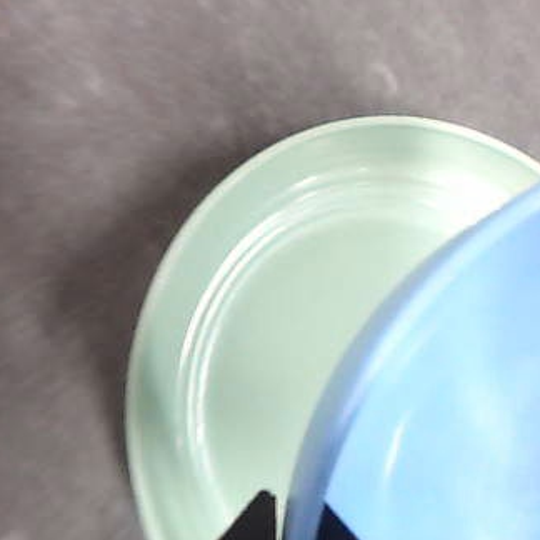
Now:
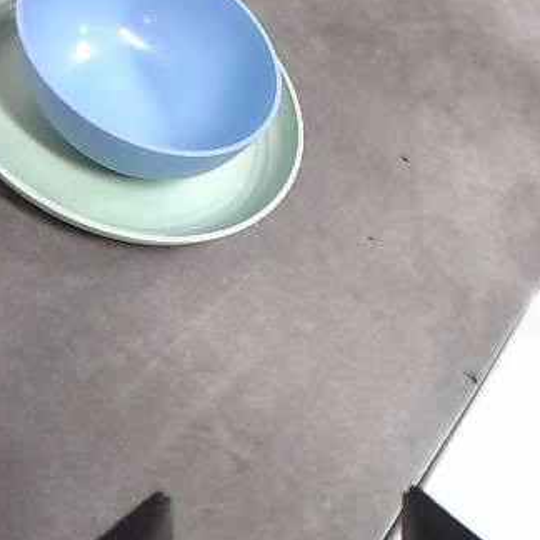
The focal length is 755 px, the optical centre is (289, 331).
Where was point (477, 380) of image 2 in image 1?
out of view
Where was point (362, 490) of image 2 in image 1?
out of view
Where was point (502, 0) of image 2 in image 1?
out of view
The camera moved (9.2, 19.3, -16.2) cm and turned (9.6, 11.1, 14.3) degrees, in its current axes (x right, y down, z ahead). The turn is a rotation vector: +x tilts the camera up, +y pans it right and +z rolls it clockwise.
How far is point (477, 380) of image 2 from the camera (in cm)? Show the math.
In image 1: out of view, so can't triangulate
Estimated depth ≈ 45.9 cm
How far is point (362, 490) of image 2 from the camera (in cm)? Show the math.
In image 1: out of view, so can't triangulate
Estimated depth ≈ 39.1 cm
